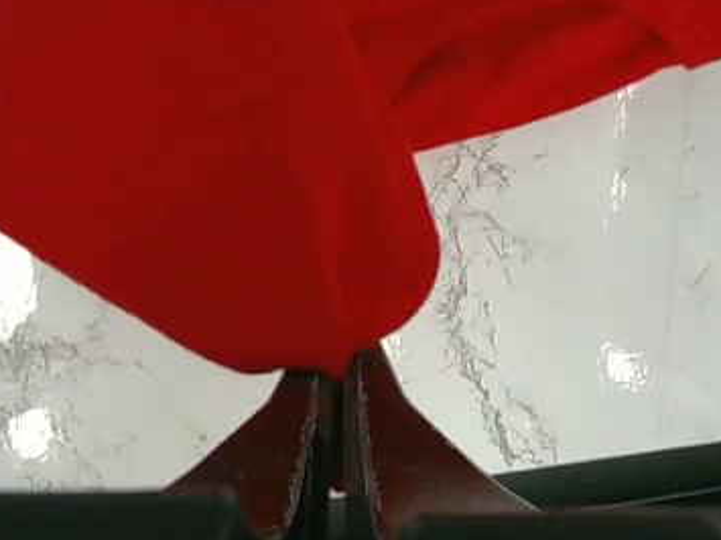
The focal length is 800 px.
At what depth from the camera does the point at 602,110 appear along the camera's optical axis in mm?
308

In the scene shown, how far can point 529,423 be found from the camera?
1.095ft

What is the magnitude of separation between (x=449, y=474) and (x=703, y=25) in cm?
24.5

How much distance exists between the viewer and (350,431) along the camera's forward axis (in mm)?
98

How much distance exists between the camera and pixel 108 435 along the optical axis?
0.948 ft

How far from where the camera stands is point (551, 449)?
340mm

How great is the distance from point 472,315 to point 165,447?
5.02 inches

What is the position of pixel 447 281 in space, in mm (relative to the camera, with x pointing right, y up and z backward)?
(34, -4, -309)

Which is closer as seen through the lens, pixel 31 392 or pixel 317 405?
pixel 317 405

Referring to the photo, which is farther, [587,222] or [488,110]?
[587,222]

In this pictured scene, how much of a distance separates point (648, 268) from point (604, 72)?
0.091m

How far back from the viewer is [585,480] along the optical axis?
0.350 meters

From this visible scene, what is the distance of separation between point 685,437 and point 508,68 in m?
0.192

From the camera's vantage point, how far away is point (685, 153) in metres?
0.321

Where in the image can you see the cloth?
[297,49]

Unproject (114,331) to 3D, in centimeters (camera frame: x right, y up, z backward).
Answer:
(-8.7, -2.2, -28.1)

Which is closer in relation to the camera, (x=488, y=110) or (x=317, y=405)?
(x=317, y=405)

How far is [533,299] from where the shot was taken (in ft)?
1.050
